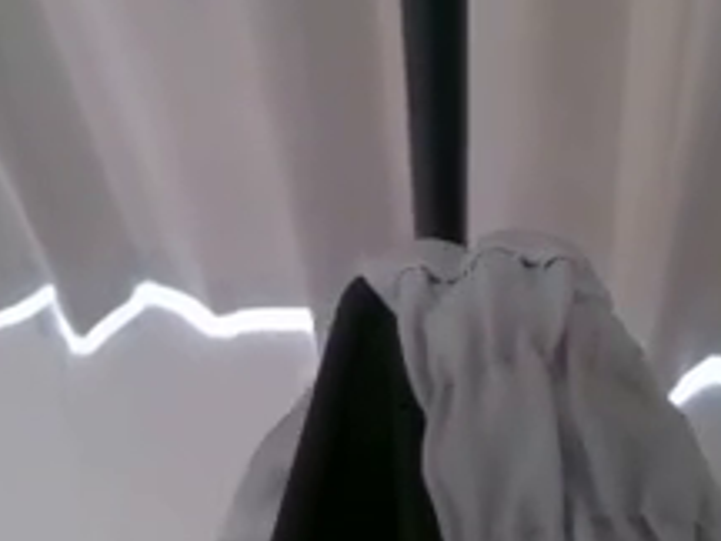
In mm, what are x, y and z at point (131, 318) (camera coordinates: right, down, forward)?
(-325, 71, 1548)

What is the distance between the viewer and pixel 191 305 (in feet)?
5.106

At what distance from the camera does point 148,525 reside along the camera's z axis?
1.344 m

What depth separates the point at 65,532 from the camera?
1.349 m

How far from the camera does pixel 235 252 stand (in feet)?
4.873

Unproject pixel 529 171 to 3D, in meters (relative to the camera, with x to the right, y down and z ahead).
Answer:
(0.190, -0.109, 1.237)

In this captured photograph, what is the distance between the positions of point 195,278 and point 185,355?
11.3 centimetres

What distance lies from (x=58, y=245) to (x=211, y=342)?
0.246 m

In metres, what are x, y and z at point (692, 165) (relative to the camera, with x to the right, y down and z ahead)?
(0.347, -0.108, 1.151)

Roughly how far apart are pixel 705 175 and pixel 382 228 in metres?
0.378

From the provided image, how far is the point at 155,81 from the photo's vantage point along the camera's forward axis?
1265mm

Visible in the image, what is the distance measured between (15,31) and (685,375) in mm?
918

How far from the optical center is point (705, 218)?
122.0 centimetres

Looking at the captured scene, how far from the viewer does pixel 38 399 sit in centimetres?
148.1

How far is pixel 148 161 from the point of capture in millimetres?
1381

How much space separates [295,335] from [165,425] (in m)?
0.215

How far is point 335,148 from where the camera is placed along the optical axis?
49.45 inches
